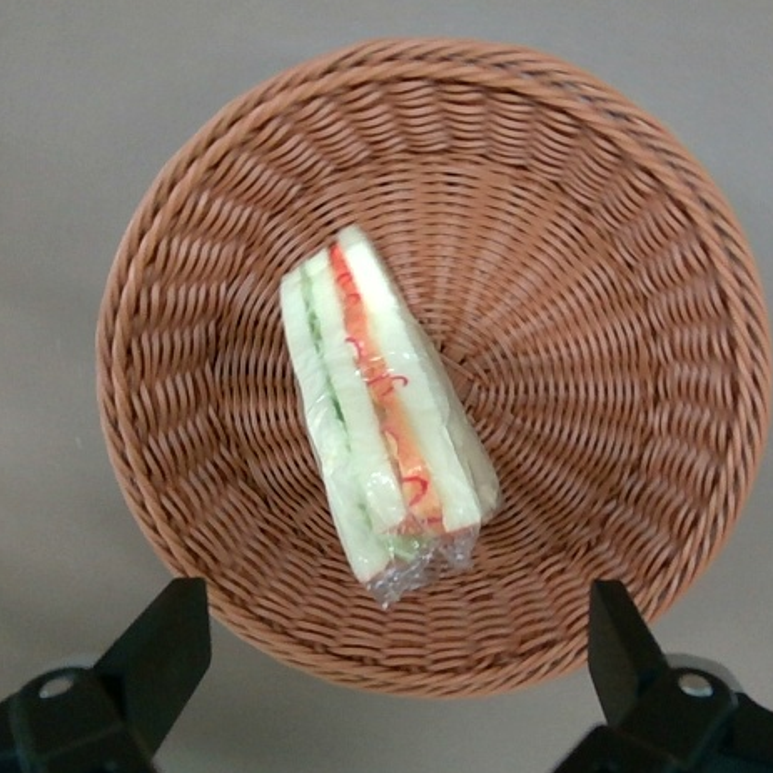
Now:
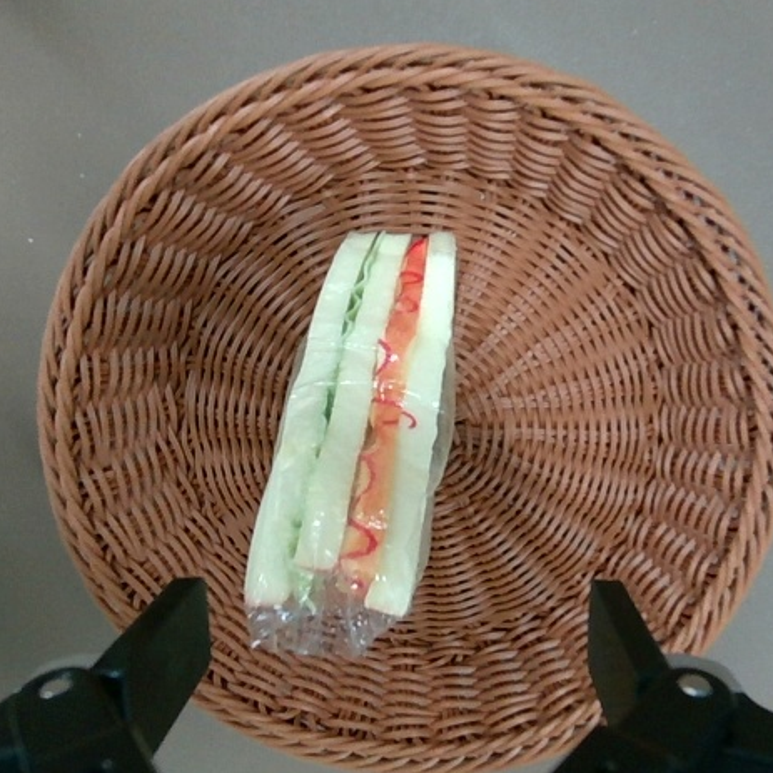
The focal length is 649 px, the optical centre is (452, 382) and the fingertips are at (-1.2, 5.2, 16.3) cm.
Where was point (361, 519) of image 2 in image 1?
[406, 472]
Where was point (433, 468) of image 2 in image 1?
[441, 403]
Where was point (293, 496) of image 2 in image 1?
[347, 488]
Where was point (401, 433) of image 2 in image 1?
[399, 393]
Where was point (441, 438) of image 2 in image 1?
[433, 378]
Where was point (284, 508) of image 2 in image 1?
[346, 501]
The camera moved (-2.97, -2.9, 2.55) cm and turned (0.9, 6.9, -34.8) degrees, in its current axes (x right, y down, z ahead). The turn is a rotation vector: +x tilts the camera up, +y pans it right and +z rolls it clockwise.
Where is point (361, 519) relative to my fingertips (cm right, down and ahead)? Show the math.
Same point in image 1: (406, 472)
Lens distortion: small
With the camera's turn undone = (406, 472) rotated by (-0.9, -6.9, 34.8) degrees = (283, 417)
Parallax in y = 417 - 519 = -102 px
Pixels from centre = 417 - 382 = 35 px
Depth = (focal length × move down - pixels from centre × move ahead) / parallax = (649 × (-2.9) - 35 × 2.55) / (-102) = (-1882.1 - 89.25) / (-102) = -1971.35 / (-102) = 19.3 cm
Right of the camera = (x - centre x) × depth / focal length = (361 - 452) × 19.3 / 649 = -2.7 cm
Down from the camera = (y - centre y) × depth / focal length = (519 - 382) × 19.3 / 649 = 4.1 cm
From the fingertips = (right, down, depth) - fingertips = (-2.7, 4.1, 19.3) - (-1.2, 5.2, 16.3) = (-1.5, -1.1, 3.0) cm
Is that point where the fingertips would close? no
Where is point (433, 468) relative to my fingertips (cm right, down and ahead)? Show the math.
Same point in image 1: (441, 403)
Lens distortion: small
With the camera's turn undone = (441, 403) rotated by (-0.9, -6.9, 34.8) degrees = (354, 380)
Parallax in y = 380 - 468 = -88 px
Pixels from centre = 380 - 382 = -2 px
Depth = (focal length × move down - pixels from centre × move ahead) / parallax = (649 × (-2.9) - (-2) × 2.55) / (-88) = (-1882.1 - (-5.1)) / (-88) = -1877 / (-88) = 21.3 cm
Right of the camera = (x - centre x) × depth / focal length = (433 - 452) × 21.3 / 649 = -0.6 cm
Down from the camera = (y - centre y) × depth / focal length = (468 - 382) × 21.3 / 649 = 2.8 cm
From the fingertips = (right, down, depth) - fingertips = (-0.6, 2.8, 21.3) - (-1.2, 5.2, 16.3) = (0.6, -2.4, 5.0) cm
Is that point where the fingertips would close? no
